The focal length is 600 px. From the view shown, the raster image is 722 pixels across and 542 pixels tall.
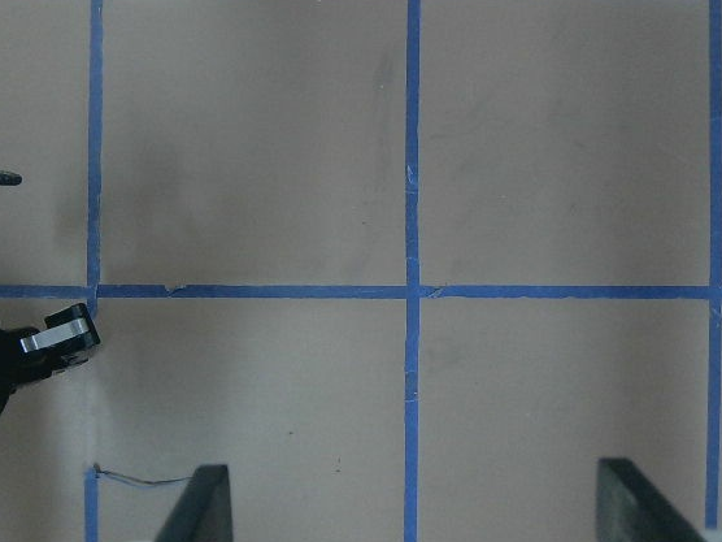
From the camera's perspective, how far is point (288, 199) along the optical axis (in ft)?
1.522

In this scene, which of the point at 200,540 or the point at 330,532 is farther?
the point at 330,532

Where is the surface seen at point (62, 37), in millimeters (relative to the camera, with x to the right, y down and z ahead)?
(-228, -179, 457)

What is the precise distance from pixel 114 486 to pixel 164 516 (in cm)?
4.5

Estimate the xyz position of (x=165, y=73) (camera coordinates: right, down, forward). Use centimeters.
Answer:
(-15.0, -15.2, 45.9)

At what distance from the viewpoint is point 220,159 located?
46.2 centimetres

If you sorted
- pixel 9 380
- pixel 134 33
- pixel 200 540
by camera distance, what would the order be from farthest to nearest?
pixel 134 33 > pixel 9 380 > pixel 200 540

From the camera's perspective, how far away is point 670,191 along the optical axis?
465 mm

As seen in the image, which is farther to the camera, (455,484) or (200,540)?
(455,484)

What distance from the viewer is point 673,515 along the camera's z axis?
0.117 metres

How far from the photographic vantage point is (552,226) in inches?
18.34

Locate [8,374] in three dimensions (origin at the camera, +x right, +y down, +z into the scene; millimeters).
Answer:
(-204, 60, 351)

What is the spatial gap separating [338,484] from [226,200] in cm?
23.7

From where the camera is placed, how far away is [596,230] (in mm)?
466

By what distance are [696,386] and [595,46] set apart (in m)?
0.279

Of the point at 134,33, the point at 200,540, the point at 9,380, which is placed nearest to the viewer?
the point at 200,540

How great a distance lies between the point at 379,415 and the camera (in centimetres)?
47.1

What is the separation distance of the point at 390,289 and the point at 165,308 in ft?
0.571

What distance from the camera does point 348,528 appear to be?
47.4cm

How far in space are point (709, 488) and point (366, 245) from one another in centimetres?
33.3

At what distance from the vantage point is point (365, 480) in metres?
0.473

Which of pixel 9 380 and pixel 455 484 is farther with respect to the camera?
pixel 455 484

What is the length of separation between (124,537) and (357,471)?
0.188 m
